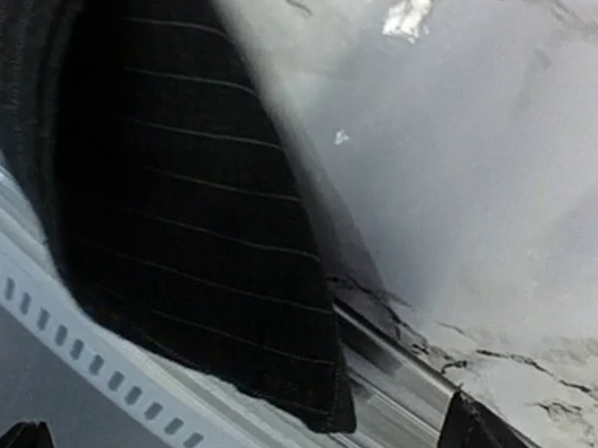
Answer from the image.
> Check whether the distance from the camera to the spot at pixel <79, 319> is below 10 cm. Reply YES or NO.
NO
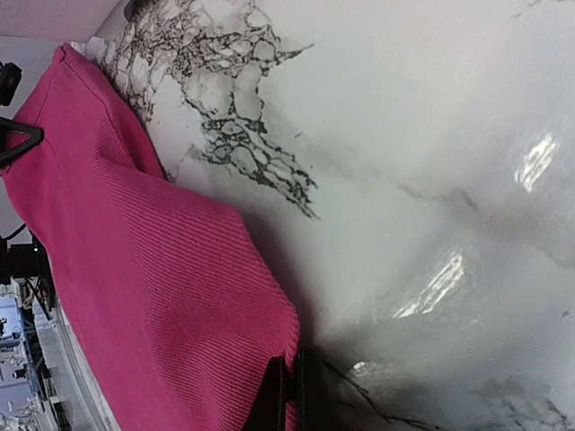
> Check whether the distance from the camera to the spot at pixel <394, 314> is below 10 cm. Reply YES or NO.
YES
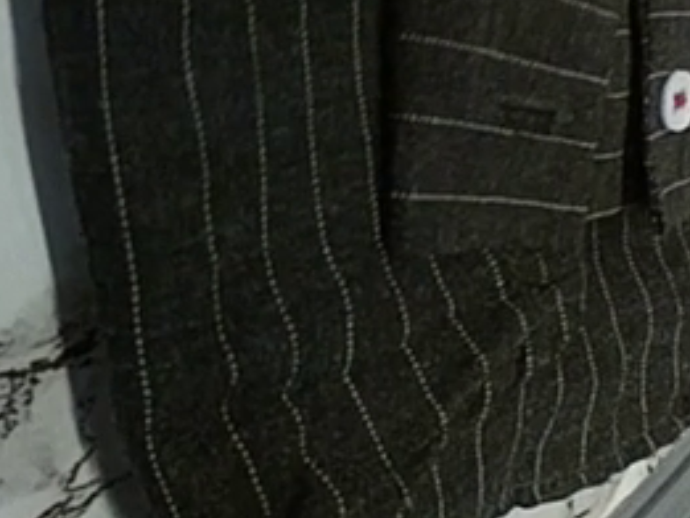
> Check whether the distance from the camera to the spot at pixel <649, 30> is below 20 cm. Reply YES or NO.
YES
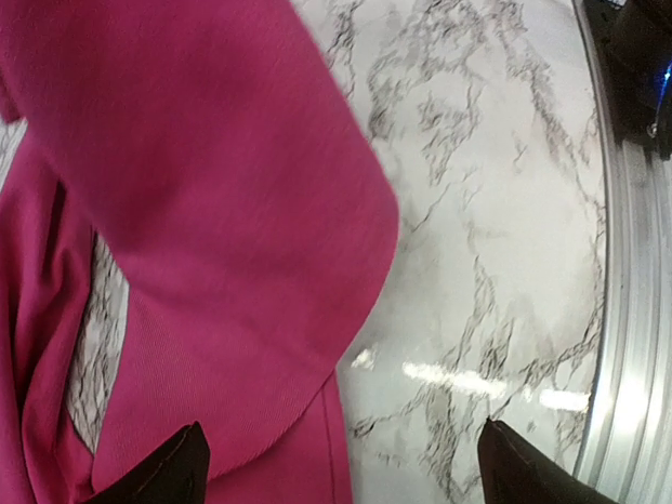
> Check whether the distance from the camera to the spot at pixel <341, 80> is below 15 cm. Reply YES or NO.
NO
